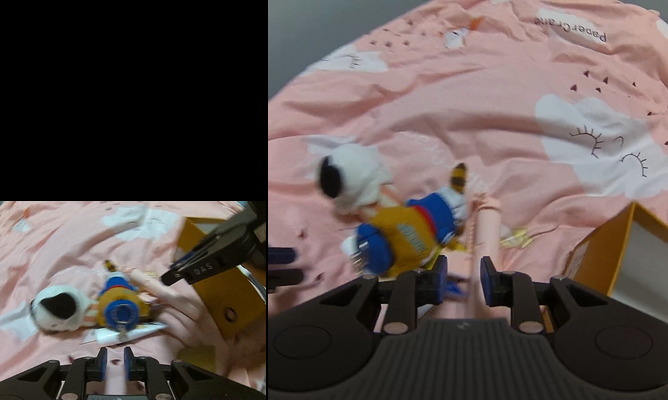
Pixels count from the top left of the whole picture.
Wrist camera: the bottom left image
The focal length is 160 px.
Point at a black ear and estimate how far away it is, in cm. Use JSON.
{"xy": [58, 307], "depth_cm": 19.9}
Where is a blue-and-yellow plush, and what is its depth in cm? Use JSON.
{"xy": [118, 303], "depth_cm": 21.6}
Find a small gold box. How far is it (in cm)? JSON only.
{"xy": [197, 354], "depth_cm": 23.6}
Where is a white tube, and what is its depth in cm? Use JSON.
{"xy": [116, 335], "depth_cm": 22.6}
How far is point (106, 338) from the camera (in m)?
0.23
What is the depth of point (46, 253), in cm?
30.6
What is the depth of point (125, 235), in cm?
38.4
